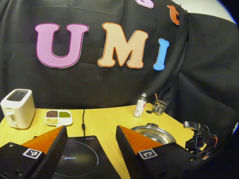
Q1. Distance of the stick located at (156,97) relative to the white toaster located at (18,108)?
[1] 86 centimetres
[2] 390 centimetres
[3] 183 centimetres
A1. [1] 86 centimetres

Q2. depth from camera for the small bottle located at (140,105)
[1] 66 centimetres
[2] 32 centimetres
[3] 46 centimetres
[4] 22 centimetres
A2. [1] 66 centimetres

Q3. Tell me whether the pot located at (157,132) is closer to the camera than the stick located at (156,97).
[1] Yes
[2] No
A3. [1] Yes

Q4. Is the white toaster located at (18,108) more in the foreground than the spot at pixel (81,29)?
[1] Yes
[2] No
A4. [1] Yes

